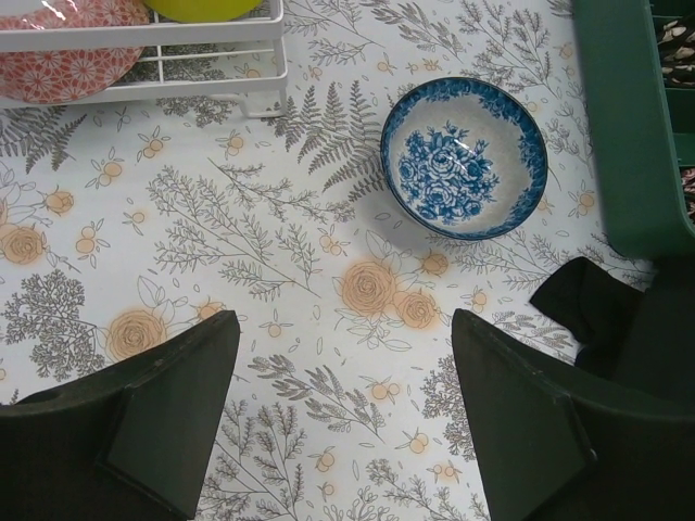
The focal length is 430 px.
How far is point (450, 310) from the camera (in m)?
0.329
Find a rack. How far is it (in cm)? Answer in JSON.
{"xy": [264, 27], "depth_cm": 23.6}
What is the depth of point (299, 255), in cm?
32.3
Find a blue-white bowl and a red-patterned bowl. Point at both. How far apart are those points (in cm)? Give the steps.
Blue-white bowl: at (464, 156), depth: about 33.8 cm
Red-patterned bowl: at (41, 76), depth: about 24.7 cm
Gap across the image: about 27.3 cm
Depth gap = 33.8 - 24.7 = 9.1 cm
Total distance = sqrt(gap across the image^2 + depth gap^2) = sqrt(27.3^2 + 9.1^2) = 28.8 cm
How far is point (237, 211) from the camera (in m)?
0.324
